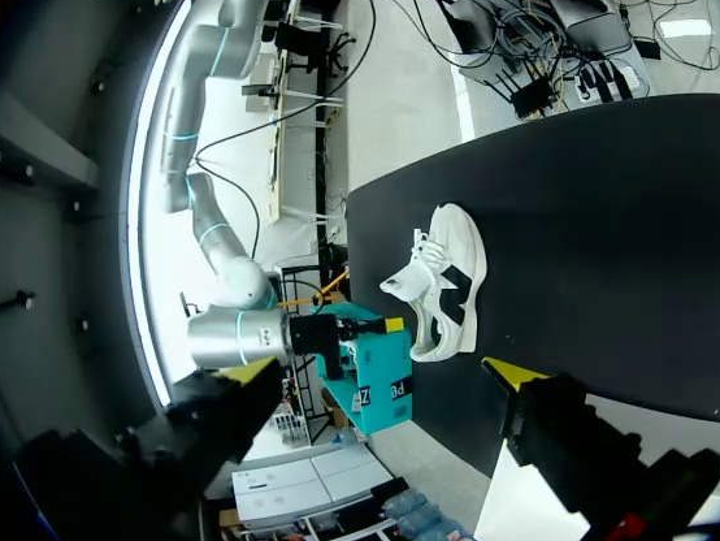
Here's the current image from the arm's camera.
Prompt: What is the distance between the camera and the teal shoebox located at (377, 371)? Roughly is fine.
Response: 64 centimeters

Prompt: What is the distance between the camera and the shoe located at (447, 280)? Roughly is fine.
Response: 44 centimeters

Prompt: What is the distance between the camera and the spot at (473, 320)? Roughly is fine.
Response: 47 centimeters

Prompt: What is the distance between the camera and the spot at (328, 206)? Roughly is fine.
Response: 344 centimeters

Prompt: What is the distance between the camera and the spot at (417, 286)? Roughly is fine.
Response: 43 centimeters

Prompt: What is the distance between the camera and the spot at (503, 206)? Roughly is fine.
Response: 39 centimeters

